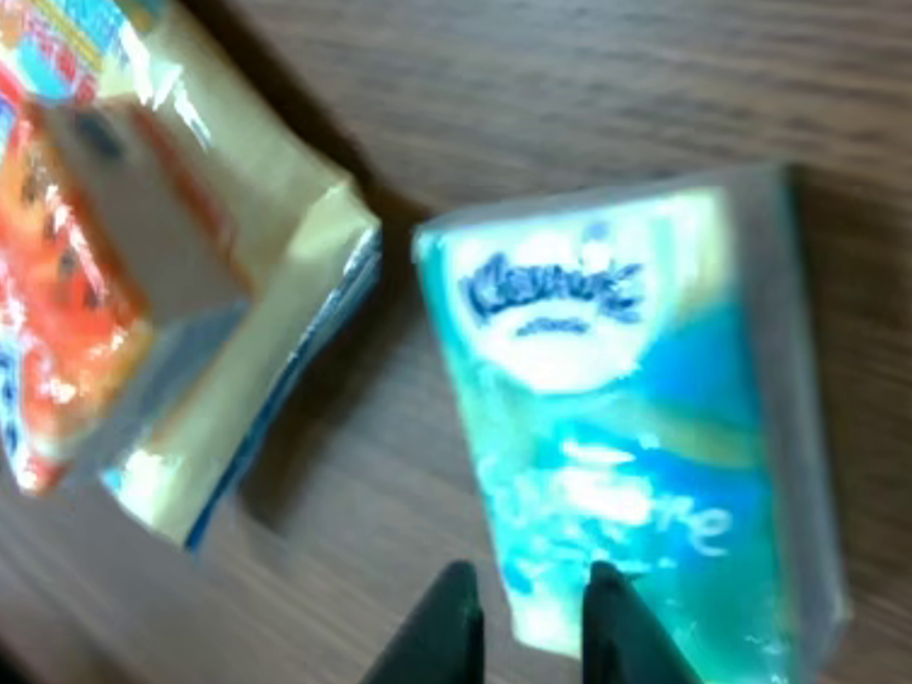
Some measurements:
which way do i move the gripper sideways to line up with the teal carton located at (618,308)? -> Right.
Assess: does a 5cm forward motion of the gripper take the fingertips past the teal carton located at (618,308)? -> Yes.
